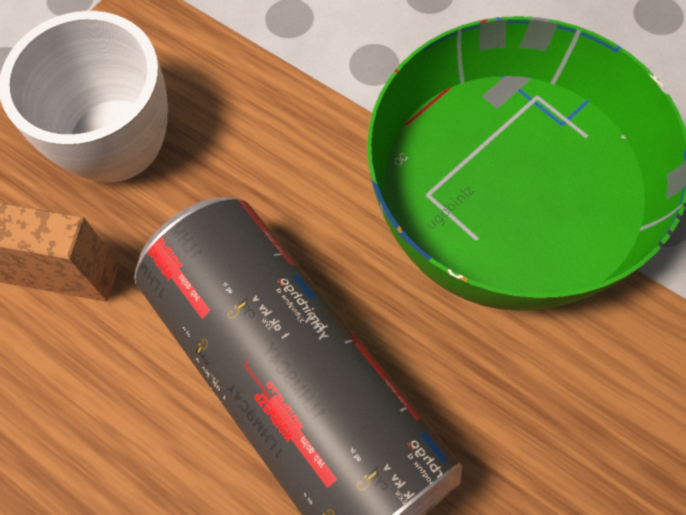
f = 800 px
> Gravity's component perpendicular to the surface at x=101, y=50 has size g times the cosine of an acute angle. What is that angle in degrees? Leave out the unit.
83
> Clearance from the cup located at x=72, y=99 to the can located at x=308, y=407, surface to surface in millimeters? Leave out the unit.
44
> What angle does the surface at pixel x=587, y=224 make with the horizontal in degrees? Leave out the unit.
0
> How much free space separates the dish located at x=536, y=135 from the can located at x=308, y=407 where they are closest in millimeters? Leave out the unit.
36
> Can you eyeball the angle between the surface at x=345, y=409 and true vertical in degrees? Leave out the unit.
80
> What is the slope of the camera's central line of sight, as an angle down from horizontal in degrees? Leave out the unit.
67
